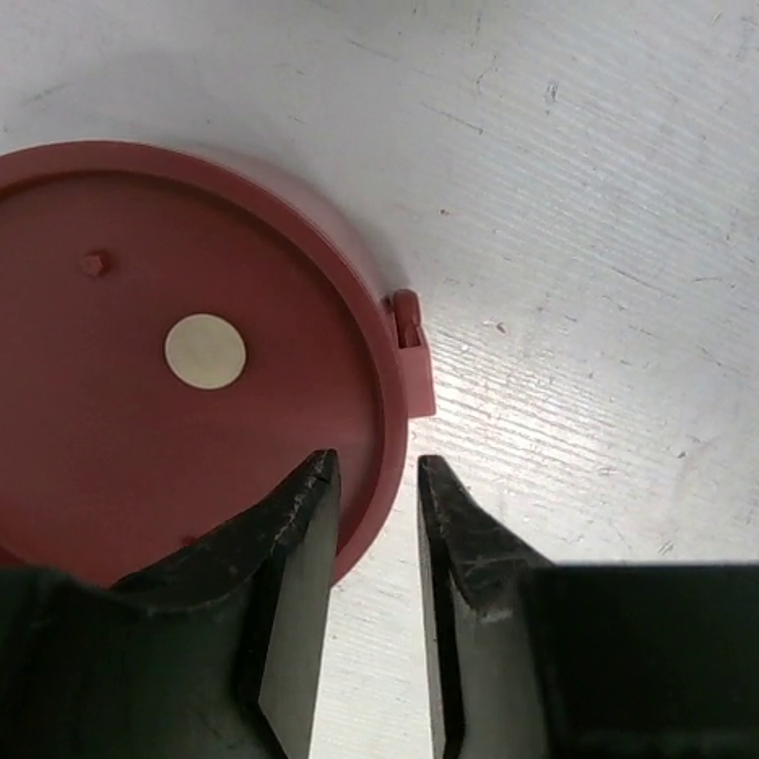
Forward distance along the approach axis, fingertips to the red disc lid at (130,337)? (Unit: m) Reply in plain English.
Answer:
Only counting the approach direction, the red disc lid at (130,337) is forward of the fingertip plane by 0.038 m.
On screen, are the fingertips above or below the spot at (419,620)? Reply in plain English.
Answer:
In the camera image, the fingertips are above the spot at (419,620).
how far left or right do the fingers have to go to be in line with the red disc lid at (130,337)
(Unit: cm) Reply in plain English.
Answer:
Compared with the fingertips, the red disc lid at (130,337) sits off to the side by 6.7 cm left.
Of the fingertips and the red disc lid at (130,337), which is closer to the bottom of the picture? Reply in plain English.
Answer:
The fingertips are nearer the bottom of the picture than the red disc lid at (130,337).
